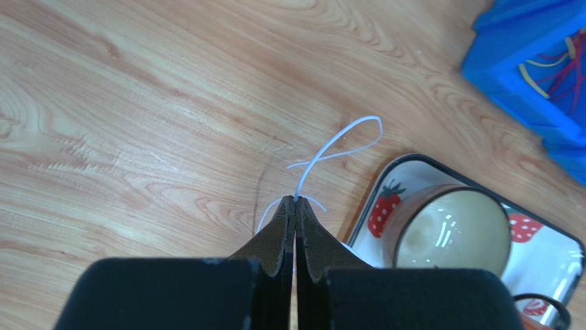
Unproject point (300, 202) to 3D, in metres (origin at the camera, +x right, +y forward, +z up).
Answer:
(0.001, 0.134, -0.016)

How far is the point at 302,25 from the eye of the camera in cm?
26.9

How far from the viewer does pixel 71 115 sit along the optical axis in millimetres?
234

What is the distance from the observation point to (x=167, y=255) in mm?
272

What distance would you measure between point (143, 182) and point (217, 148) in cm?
6.9

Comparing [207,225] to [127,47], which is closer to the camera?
[127,47]

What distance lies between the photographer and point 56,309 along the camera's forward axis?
25.5 cm

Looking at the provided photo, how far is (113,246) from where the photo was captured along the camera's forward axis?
258 millimetres

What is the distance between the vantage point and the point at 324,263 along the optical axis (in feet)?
0.237

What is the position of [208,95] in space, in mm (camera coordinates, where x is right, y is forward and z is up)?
(-78, 258, 62)

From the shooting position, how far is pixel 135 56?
0.783ft

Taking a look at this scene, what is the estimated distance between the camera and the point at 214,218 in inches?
10.92

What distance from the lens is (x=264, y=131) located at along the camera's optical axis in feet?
0.905

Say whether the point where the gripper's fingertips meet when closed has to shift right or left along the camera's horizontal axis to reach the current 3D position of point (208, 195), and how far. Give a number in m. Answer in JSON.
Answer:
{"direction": "left", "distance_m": 0.081}

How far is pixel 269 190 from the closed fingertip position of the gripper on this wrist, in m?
0.140

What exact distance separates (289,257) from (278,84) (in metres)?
0.220

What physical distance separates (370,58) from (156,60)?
0.639 ft

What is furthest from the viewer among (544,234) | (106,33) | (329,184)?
(544,234)

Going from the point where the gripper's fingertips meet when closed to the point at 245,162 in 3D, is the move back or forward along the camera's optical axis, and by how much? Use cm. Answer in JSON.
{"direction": "forward", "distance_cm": 12.7}

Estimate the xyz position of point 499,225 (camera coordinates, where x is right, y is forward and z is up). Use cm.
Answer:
(19.5, 28.5, -5.6)

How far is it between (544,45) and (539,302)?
35.3 cm

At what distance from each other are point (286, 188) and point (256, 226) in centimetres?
4.7

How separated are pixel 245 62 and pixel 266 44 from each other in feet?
0.082

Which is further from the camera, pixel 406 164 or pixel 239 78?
pixel 406 164

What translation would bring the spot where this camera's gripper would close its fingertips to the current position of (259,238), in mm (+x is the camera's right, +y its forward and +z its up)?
(-11, -57, -4)

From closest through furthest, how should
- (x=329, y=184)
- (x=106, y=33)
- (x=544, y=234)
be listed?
1. (x=106, y=33)
2. (x=329, y=184)
3. (x=544, y=234)
